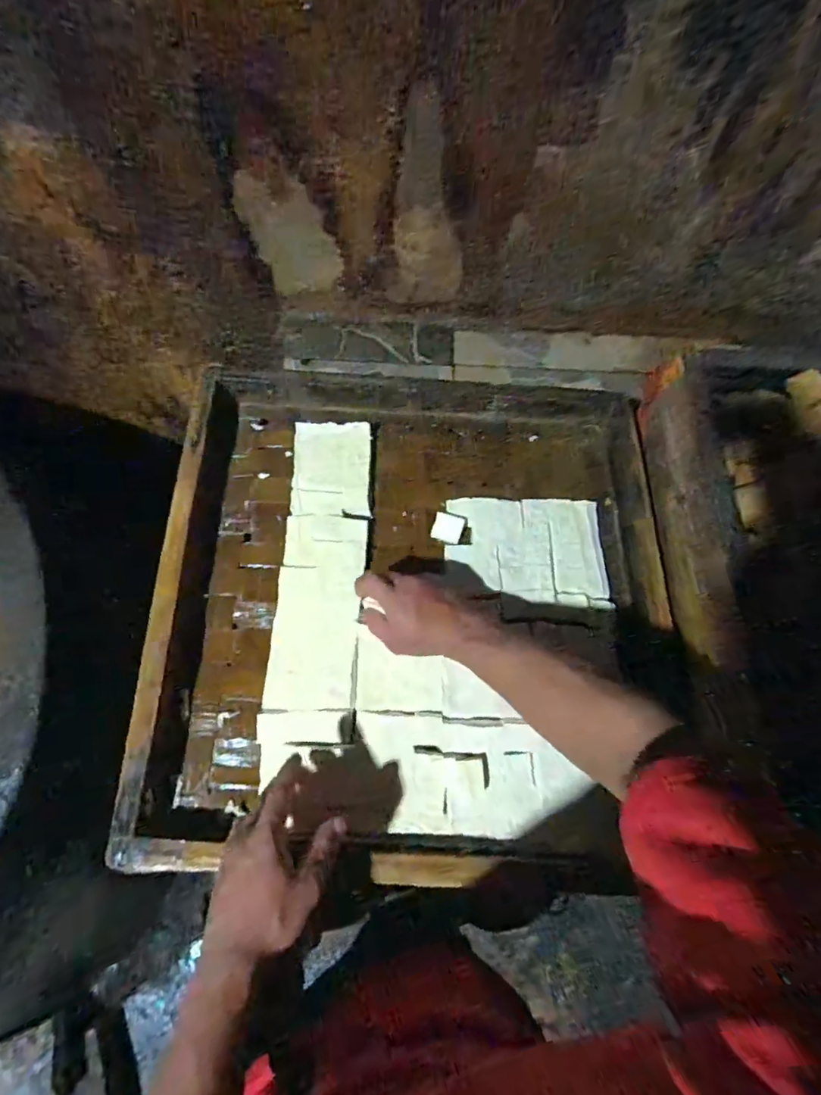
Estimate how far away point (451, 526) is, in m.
0.666
